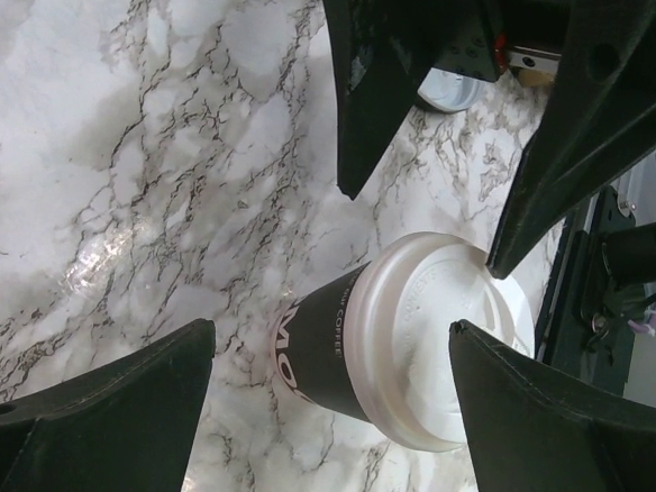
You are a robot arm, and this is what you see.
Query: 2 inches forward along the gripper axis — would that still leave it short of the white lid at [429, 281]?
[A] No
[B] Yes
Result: [A]
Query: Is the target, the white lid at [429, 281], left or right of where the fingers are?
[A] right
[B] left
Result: [A]
